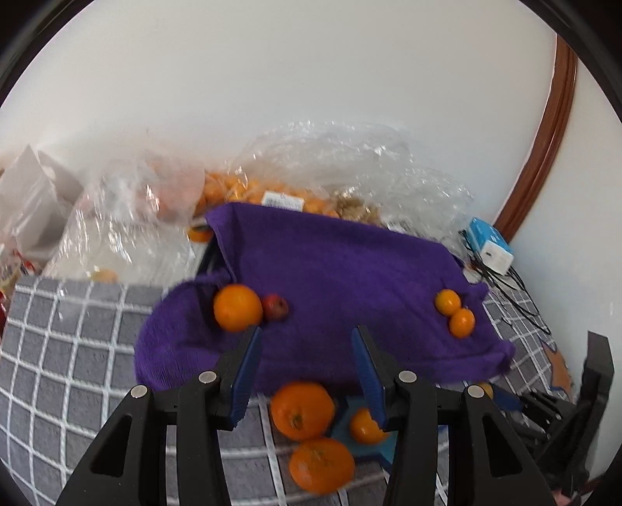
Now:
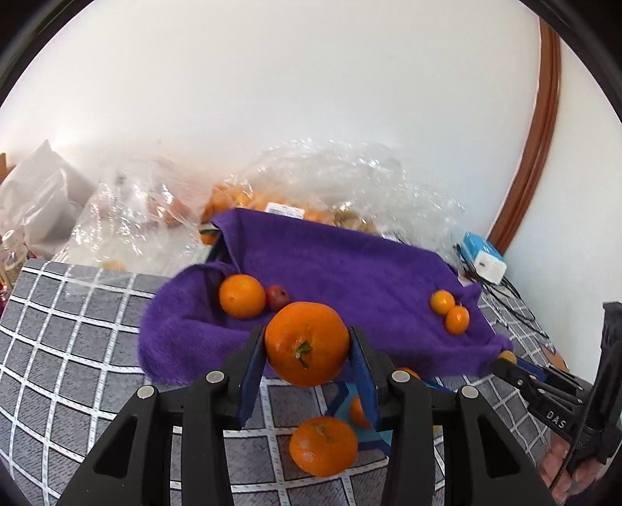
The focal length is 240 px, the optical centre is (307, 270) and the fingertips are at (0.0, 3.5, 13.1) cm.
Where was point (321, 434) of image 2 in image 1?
[318, 458]
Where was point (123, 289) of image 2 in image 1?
[116, 303]
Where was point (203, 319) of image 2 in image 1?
[199, 341]
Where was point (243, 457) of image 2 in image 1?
[245, 474]
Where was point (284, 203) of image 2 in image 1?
[283, 192]
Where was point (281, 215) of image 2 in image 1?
[279, 207]
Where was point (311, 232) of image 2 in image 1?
[312, 226]
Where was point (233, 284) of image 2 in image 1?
[228, 297]
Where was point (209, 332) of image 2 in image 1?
[205, 360]
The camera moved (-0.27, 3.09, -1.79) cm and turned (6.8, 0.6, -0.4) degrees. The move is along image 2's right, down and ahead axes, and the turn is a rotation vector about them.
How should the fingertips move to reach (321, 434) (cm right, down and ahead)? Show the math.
In image 1: (318, 458)
Lens distortion: too large to triangulate
Depth by eye ≈ 11.4 cm
Right of the camera ≈ 0.8 cm
Down from the camera ≈ 9.4 cm
Offset = (right, down, depth) − fingertips = (0.8, 9.4, 11.4) − (0.0, 3.5, 13.1) = (0.8, 5.9, -1.7) cm
If I closed now, would that point be between the fingertips? no
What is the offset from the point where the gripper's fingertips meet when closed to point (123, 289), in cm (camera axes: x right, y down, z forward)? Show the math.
In image 1: (116, 303)
Lens distortion: too large to triangulate
Depth by eye ≈ 17.8 cm
Right of the camera ≈ -17.5 cm
Down from the camera ≈ 1.8 cm
Offset = (right, down, depth) − fingertips = (-17.5, 1.8, 17.8) − (0.0, 3.5, 13.1) = (-17.5, -1.7, 4.7) cm
If I closed now, would that point be between the fingertips? no
